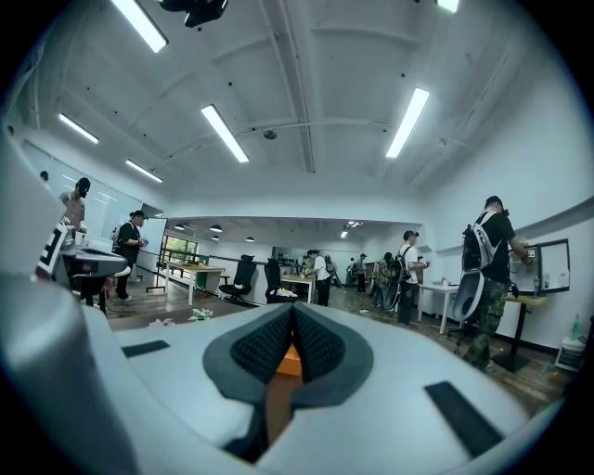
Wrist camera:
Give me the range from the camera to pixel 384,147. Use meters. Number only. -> 2.260
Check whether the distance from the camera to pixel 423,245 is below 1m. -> no
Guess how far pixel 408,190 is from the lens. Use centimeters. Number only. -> 278.7
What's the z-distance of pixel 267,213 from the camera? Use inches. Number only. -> 131.4
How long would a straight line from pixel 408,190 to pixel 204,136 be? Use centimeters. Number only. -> 500.5
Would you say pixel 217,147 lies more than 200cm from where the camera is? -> yes
